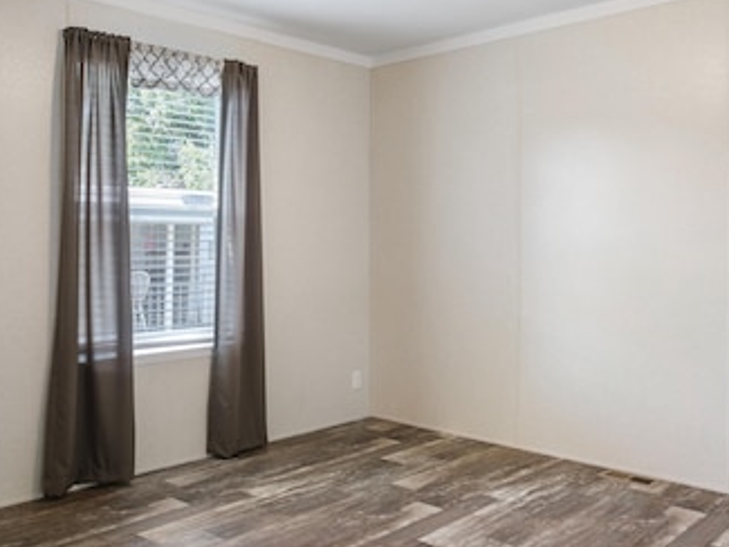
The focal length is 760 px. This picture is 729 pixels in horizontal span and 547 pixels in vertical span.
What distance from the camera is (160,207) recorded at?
4.46 m

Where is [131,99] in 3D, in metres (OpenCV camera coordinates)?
(-1.25, -0.95, 4.33)

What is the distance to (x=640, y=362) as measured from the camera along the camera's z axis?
402 centimetres

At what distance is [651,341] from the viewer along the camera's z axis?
3969mm

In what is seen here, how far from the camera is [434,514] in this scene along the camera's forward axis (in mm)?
3598

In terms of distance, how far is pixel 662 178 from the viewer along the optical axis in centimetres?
389

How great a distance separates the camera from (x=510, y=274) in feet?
15.4

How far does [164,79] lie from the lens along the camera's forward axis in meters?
4.38

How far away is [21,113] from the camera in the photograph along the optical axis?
3902 millimetres

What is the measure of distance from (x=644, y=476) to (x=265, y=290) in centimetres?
253

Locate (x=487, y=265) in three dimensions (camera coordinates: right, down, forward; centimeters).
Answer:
(80, -5, 481)

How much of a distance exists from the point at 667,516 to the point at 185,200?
3.11m

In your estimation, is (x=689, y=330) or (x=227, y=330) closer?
(x=689, y=330)

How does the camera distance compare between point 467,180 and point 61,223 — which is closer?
point 61,223

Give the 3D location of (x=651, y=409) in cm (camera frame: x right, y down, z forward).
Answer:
(156, 74, 398)

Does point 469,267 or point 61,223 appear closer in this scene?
point 61,223

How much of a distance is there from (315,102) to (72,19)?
160cm

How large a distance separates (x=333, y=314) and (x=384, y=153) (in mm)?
1192

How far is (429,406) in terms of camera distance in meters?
5.20

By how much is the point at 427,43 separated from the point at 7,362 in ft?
10.2

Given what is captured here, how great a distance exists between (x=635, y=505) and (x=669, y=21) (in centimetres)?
249
